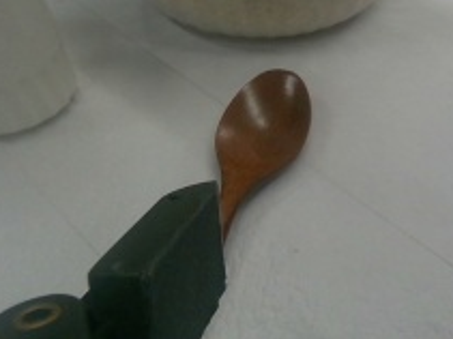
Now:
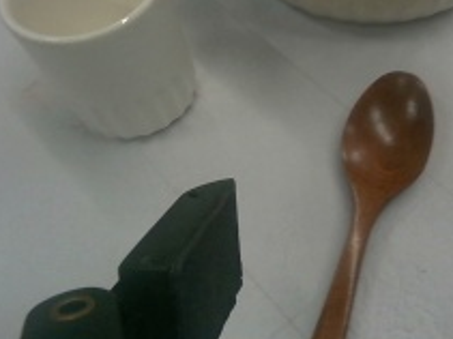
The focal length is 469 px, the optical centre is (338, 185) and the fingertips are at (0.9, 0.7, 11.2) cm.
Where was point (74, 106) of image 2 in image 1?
out of view
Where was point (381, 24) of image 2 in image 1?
[268, 39]
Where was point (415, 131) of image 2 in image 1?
[293, 123]
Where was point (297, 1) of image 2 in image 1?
[184, 16]
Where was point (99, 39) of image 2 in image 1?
out of view
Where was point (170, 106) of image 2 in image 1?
[39, 102]
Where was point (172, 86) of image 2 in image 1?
[40, 80]
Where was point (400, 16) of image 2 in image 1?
[283, 27]
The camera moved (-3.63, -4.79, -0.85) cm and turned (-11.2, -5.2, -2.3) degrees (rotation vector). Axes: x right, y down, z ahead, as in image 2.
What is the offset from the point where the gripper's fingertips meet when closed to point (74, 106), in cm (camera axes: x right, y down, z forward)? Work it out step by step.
Match in image 1: out of view, so can't triangulate
Depth ~ 20.9 cm
Right of the camera ~ -11.9 cm
Down from the camera ~ -3.6 cm
From the fingertips = (right, down, depth) - fingertips = (-11.9, -3.6, 20.9) - (0.9, 0.7, 11.2) = (-12.8, -4.3, 9.7) cm
Between the fingers? no
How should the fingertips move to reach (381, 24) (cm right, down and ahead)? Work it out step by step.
Match in image 1: (268, 39)
Lens distortion: small
Corrected for the turn = (268, 39) rotated by (11.2, 5.2, 2.3) degrees = (315, -70)
Parallax in y = -70 - 24 = -94 px
Pixels from centre = -70 - 185 = -255 px
Depth = (focal length * move down - pixels from centre * move ahead) / parallax = (469 * (-4.79) - (-255) * (-0.85)) / (-94) = (-2246.51 - 216.75) / (-94) = -2463.26 / (-94) = 26.2 cm
Right of the camera = (x - centre x) * depth / focal length = (381 - 338) * 26.2 / 469 = 2.4 cm
Down from the camera = (y - centre y) * depth / focal length = (24 - 185) * 26.2 / 469 = -9.0 cm
From the fingertips = (right, down, depth) - fingertips = (2.4, -9.0, 26.2) - (0.9, 0.7, 11.2) = (1.5, -9.7, 15.0) cm
Between the fingers? no
